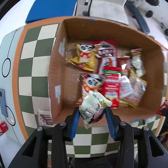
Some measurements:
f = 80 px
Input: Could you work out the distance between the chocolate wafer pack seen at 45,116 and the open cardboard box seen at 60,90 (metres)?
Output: 0.110 metres.
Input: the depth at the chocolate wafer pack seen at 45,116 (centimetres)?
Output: 22.7 centimetres.
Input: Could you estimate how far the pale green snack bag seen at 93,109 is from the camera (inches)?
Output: 4.4 inches.
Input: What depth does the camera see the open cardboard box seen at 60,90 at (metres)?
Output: 0.216 metres.
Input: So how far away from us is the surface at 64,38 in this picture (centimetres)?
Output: 18.6 centimetres.
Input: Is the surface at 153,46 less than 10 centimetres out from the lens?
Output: No.
